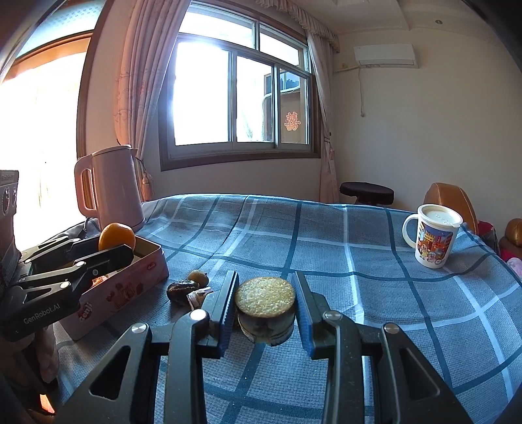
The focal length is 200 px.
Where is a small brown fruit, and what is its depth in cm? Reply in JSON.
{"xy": [199, 277], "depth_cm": 25.4}
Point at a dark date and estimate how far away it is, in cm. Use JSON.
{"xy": [181, 290], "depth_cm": 21.4}
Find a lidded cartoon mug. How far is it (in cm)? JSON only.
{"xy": [434, 238], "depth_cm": 24.7}
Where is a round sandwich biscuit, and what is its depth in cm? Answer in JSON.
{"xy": [265, 300], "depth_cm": 9.7}
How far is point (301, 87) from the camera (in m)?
1.937
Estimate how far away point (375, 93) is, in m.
1.723
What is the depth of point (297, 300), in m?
0.097
